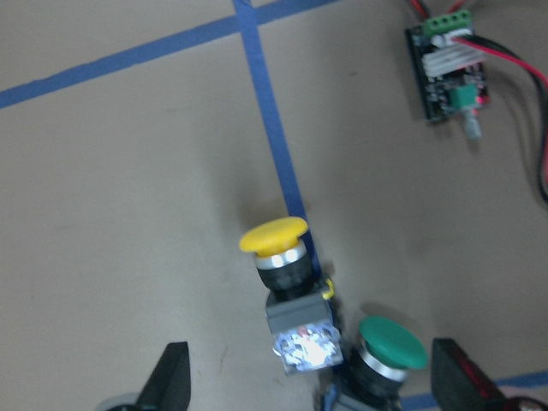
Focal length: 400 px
1. Robot, is the green-capped button under 1 inch from your finger tips? Format: JSON
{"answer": false}
